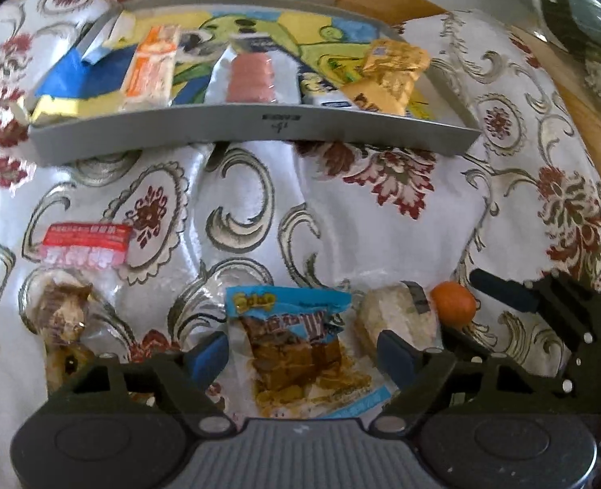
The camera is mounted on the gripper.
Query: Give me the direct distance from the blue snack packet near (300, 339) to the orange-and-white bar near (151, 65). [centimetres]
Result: 21.0 centimetres
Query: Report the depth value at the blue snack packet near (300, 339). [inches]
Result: 5.9 inches
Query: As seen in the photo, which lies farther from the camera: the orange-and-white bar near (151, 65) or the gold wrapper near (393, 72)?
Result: the gold wrapper
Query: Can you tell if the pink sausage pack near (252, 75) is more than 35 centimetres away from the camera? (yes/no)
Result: no
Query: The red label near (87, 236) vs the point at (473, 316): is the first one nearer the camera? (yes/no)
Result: yes
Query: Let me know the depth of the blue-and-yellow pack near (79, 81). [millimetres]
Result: 169 millimetres
